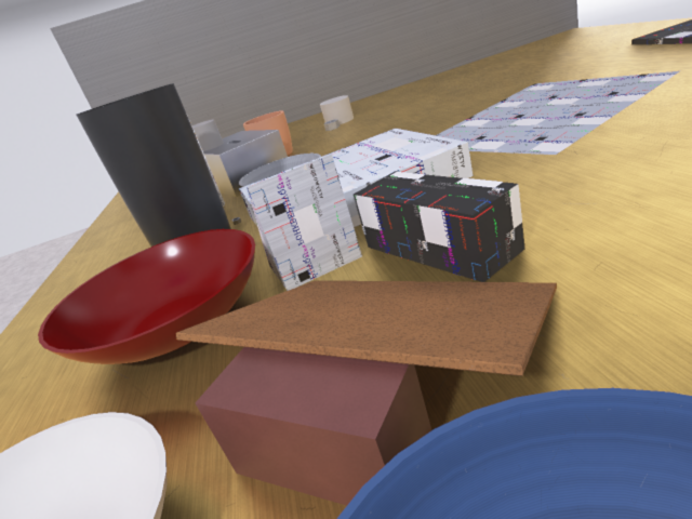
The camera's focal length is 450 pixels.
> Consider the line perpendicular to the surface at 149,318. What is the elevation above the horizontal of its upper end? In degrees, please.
roughly 89 degrees
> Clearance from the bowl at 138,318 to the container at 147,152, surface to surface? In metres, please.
roughly 0.030 m
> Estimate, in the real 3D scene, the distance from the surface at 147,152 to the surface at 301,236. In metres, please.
roughly 0.179 m
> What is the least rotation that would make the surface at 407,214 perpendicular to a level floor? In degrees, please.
roughly 0 degrees
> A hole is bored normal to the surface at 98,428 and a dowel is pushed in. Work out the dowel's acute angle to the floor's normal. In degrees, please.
roughly 66 degrees
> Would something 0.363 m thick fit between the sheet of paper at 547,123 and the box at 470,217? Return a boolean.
false
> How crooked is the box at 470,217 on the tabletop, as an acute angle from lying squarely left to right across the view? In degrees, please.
roughly 51 degrees
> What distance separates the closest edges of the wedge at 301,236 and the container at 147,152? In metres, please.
roughly 0.094 m
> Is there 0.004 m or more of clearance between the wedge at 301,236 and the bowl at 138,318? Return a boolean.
true
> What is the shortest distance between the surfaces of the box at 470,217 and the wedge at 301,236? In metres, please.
roughly 0.011 m
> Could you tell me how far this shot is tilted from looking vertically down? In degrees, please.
roughly 63 degrees
